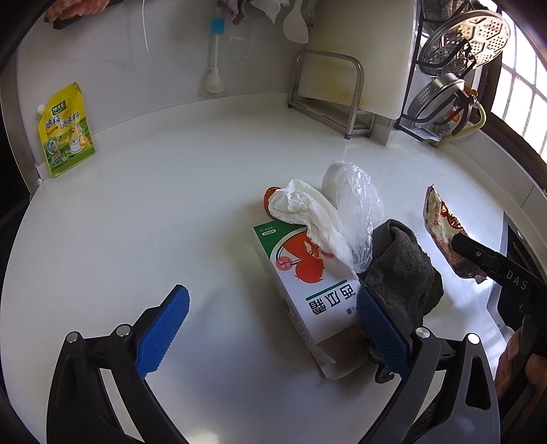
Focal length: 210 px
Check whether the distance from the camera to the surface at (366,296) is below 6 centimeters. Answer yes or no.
No

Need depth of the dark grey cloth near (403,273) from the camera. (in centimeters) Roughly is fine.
13 centimeters

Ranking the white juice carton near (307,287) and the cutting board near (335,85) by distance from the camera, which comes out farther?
The cutting board

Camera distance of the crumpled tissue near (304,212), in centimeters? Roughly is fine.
14 centimeters

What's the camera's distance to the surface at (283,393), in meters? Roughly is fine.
0.10 meters

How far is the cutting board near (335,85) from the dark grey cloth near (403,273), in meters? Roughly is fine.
0.39 meters

